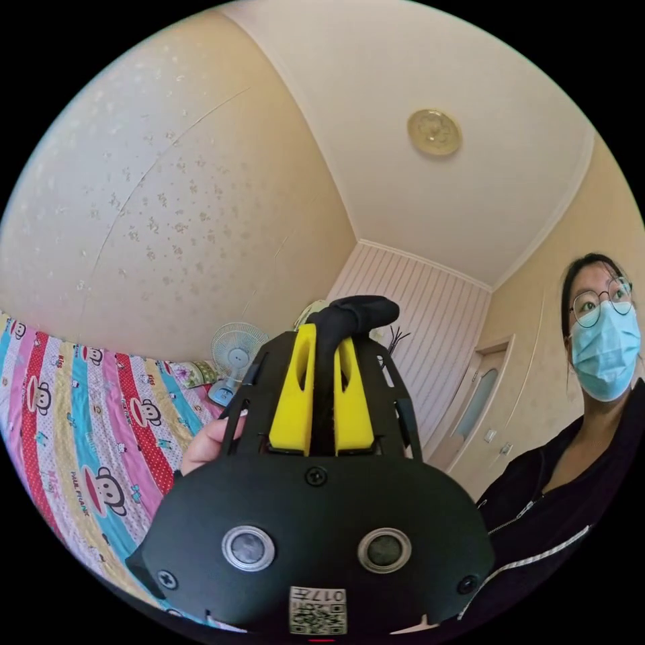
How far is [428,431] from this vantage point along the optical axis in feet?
8.04

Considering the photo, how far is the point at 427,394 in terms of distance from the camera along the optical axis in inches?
99.83

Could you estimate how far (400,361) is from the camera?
8.626ft
